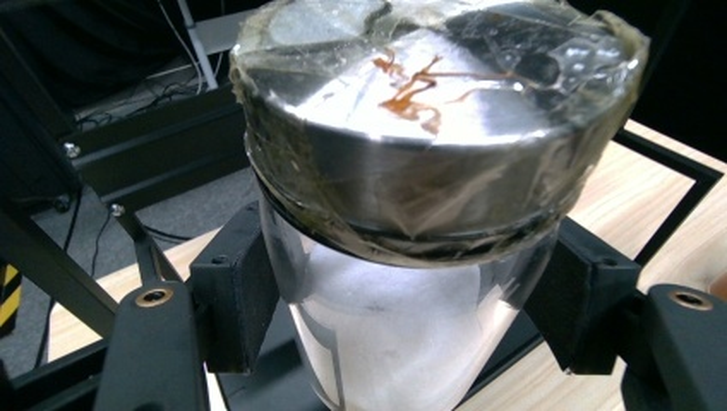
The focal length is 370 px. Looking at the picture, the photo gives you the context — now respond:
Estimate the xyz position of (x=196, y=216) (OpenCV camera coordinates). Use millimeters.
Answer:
(-602, 38, 1336)

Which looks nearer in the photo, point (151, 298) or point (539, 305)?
point (151, 298)

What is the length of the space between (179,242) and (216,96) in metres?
1.191

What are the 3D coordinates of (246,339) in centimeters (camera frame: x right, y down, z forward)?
(-2.4, 2.7, 7.5)

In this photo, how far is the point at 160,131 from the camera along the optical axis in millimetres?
211

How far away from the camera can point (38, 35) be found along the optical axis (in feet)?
4.971

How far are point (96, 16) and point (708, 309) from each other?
2.099 m

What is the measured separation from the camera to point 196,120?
0.219 metres

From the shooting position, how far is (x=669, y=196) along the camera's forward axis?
1.383 ft

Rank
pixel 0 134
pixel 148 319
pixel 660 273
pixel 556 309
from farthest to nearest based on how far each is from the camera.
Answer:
pixel 0 134 > pixel 660 273 > pixel 556 309 > pixel 148 319

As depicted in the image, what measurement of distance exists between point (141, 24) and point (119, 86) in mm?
343

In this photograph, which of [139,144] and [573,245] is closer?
[573,245]

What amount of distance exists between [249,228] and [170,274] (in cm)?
23.5

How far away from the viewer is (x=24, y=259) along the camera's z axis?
0.350 ft

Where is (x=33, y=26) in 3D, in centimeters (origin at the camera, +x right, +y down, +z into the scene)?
(-132.7, -72.2, 148.9)

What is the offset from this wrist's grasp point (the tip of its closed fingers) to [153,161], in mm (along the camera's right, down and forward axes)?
(-135, -34, 107)

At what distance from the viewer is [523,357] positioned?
33.3 centimetres

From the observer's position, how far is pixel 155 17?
1685 millimetres

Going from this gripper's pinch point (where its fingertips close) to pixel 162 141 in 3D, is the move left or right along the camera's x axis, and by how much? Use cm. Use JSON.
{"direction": "left", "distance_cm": 12.7}

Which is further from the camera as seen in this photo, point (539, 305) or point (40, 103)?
point (40, 103)

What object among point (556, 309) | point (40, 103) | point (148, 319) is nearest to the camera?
point (148, 319)

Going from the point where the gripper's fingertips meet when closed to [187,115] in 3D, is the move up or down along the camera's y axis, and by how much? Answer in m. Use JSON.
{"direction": "up", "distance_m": 0.060}

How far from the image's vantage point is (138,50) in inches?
68.28

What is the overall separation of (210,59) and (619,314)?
78.23 inches

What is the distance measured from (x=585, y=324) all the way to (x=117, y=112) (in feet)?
7.202

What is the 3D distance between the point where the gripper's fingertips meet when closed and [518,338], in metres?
0.281

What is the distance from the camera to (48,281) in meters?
0.114
